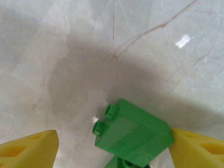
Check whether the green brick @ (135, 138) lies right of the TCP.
yes
